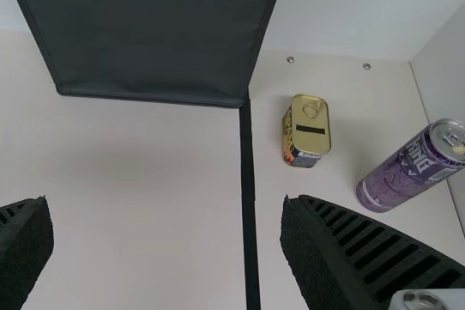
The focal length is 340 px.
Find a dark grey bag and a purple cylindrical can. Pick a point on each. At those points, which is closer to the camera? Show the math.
Dark grey bag: pixel (147, 51), depth ≈ 44.9 cm
Purple cylindrical can: pixel (413, 167), depth ≈ 38.7 cm
Compare the depths: 38.7 < 44.9
Answer: purple cylindrical can
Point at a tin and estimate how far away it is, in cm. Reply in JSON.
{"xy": [311, 128], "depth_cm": 48.2}
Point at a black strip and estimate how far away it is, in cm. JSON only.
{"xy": [250, 237], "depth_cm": 45.3}
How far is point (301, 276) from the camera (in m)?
0.097
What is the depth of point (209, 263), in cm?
43.4
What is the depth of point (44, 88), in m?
0.532
